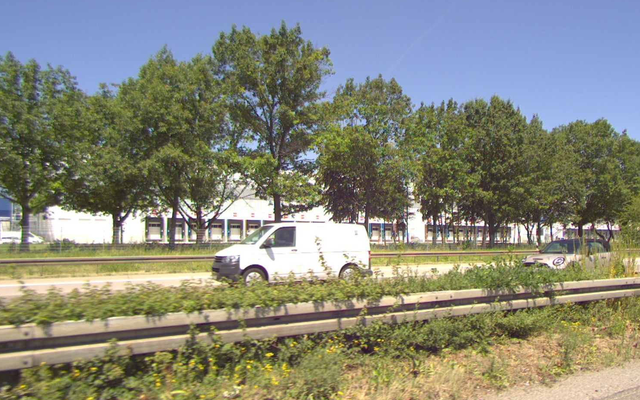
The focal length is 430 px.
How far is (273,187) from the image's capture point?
3494 centimetres

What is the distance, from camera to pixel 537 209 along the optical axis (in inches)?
2368

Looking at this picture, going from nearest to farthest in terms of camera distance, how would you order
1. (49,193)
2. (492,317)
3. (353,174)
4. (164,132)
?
(492,317) → (164,132) → (49,193) → (353,174)

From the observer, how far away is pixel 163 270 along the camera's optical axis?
63.9 feet

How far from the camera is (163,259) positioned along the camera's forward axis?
2426cm

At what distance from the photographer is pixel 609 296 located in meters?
6.67

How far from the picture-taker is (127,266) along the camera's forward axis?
22.6 meters

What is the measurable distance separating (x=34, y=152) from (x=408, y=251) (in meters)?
39.5

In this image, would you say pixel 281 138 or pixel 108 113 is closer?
pixel 108 113

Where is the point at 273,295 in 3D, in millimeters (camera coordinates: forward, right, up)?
(3969, -422, -855)

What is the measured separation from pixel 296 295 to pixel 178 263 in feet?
69.2

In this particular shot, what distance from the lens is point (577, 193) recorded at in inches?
2136

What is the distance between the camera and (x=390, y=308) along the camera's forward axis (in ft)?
14.7

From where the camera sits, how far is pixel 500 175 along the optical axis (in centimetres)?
5183

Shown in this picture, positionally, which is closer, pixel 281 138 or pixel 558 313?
pixel 558 313

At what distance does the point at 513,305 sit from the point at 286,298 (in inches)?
126

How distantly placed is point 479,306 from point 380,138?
4229cm

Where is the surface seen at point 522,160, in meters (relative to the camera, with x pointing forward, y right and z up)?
(47.75, 23.35, 4.45)

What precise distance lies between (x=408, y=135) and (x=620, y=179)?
36178 millimetres

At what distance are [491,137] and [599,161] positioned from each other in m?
22.5

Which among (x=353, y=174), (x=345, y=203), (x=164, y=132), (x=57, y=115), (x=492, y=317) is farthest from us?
(x=345, y=203)

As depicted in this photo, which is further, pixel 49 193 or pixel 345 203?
pixel 345 203

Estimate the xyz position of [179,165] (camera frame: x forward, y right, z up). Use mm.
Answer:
(37036, -11720, 2729)
